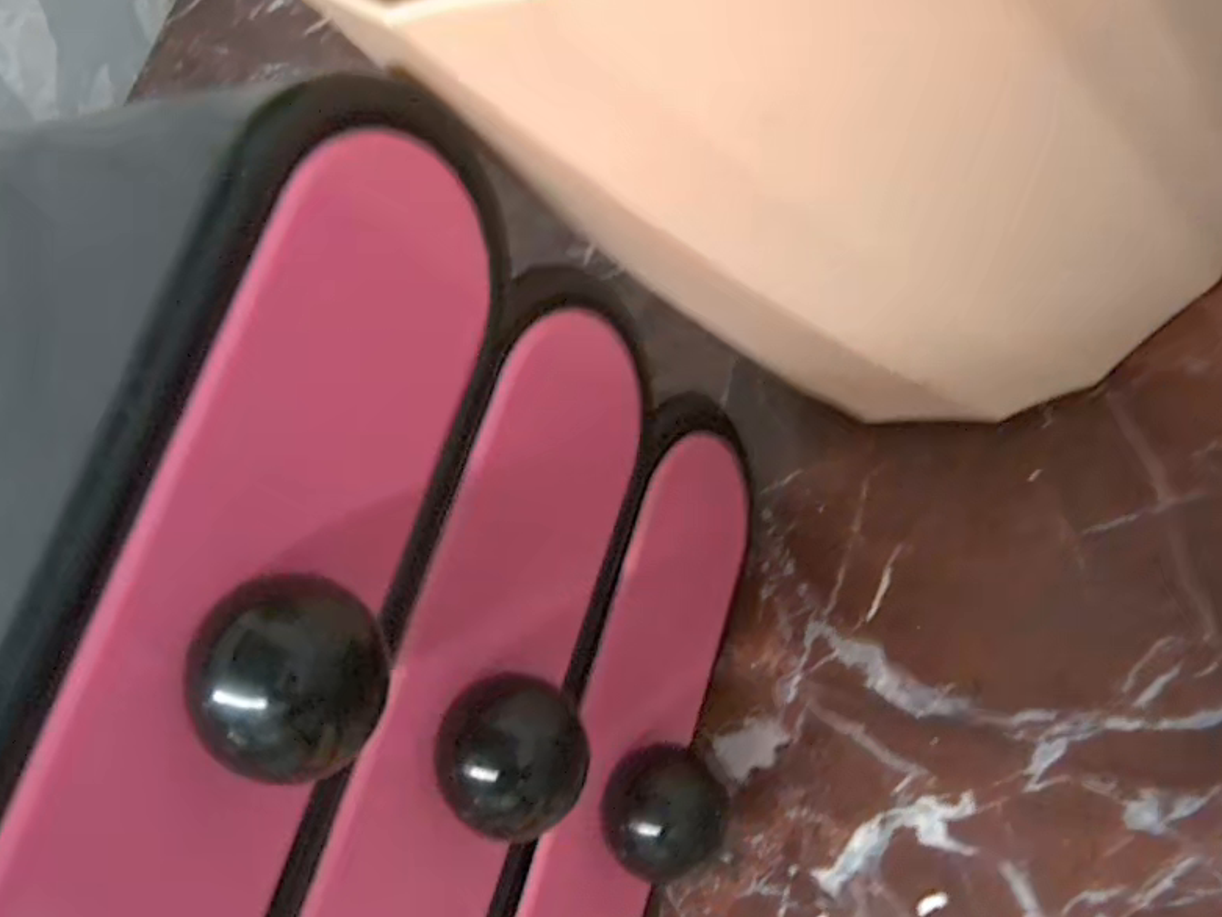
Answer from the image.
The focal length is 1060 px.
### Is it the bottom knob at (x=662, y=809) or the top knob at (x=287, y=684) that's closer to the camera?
top knob

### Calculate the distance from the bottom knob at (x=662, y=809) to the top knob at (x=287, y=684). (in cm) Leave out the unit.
11.1

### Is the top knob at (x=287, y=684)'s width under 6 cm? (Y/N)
Y

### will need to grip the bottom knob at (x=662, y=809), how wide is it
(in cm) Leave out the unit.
2.8

